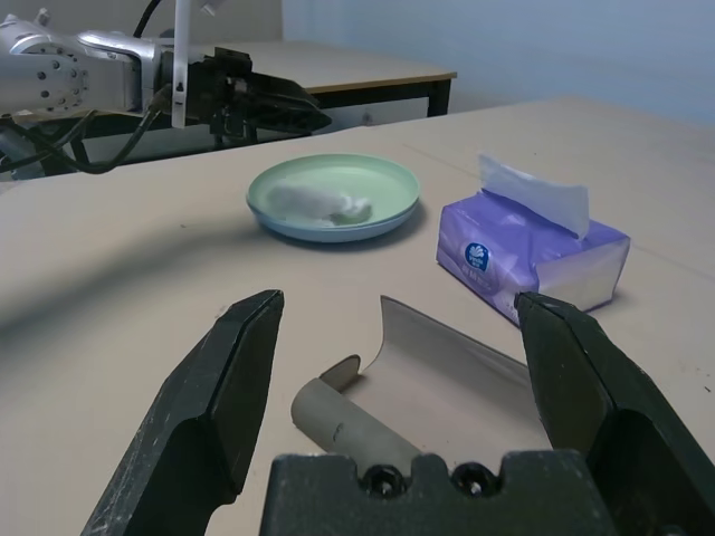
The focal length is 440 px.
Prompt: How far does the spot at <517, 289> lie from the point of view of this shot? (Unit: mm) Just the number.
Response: 317

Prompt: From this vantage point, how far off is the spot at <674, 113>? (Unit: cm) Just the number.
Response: 120.8

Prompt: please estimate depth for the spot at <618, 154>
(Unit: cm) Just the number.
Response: 71.0

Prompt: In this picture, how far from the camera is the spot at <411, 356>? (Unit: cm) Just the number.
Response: 28.9

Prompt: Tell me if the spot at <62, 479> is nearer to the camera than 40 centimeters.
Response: yes

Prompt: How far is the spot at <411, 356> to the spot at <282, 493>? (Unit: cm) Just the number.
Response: 23.7

